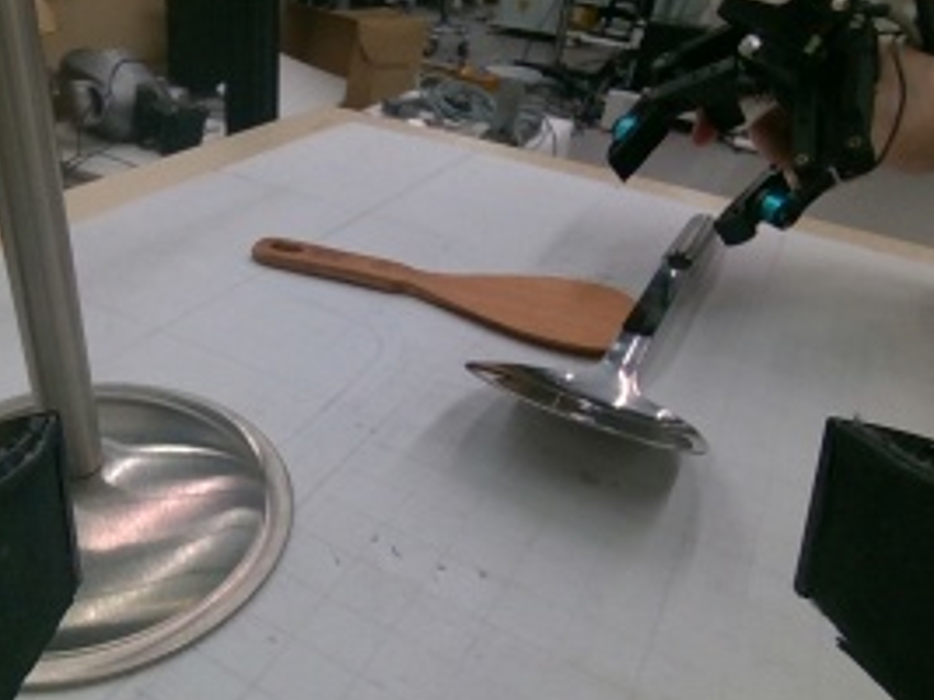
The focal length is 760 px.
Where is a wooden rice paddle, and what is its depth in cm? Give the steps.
Location: (564, 313)
Opposite edges: (262, 238), (615, 326)
Size in pixels = √((615 - 262)² + (326 - 238)²) = 364 px
True size ≈ 20.7 cm
Depth = focal length × true size / size in pixels = 760 × 20.7 / 364 = 43.2 cm
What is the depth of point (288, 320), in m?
0.39
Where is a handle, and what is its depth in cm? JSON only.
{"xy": [306, 257], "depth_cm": 43.4}
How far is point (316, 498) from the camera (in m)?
0.28
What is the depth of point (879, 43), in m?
0.36
